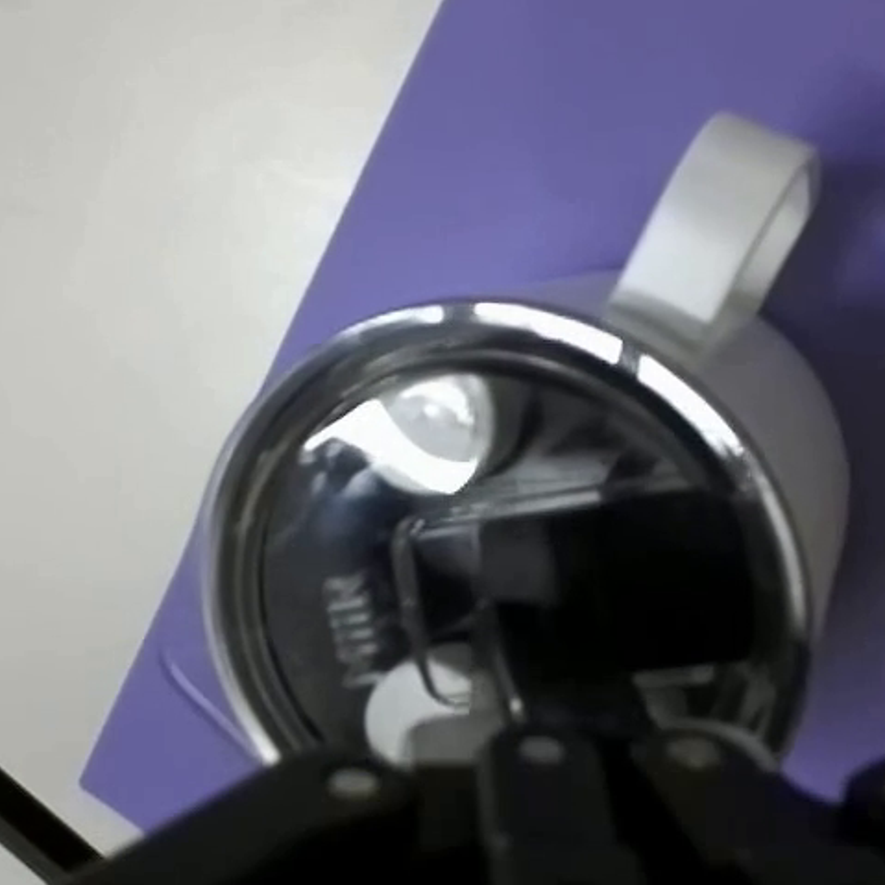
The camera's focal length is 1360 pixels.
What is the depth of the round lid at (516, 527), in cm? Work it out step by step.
Real size ~ 8.2 cm
Edge pixels: (209, 537), (787, 520)
Apparent size = sqrt((787 - 209)**2 + (537 - 520)**2) = 578 px
Depth = focal length * real size / apparent size = 1360 * 8.2 / 578 = 19.3 cm
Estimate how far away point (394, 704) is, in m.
0.198
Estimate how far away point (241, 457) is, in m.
0.200
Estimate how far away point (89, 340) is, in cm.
32.5
